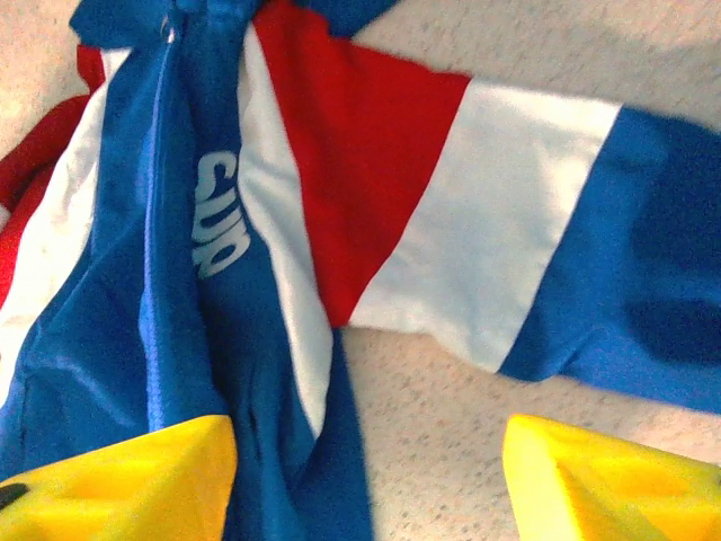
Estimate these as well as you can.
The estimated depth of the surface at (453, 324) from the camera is 9.4 inches.
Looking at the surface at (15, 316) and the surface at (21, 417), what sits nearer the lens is the surface at (21, 417).
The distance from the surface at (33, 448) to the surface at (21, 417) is 0.7 inches.
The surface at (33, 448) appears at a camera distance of 9.4 inches.
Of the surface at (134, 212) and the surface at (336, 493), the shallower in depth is the surface at (336, 493).
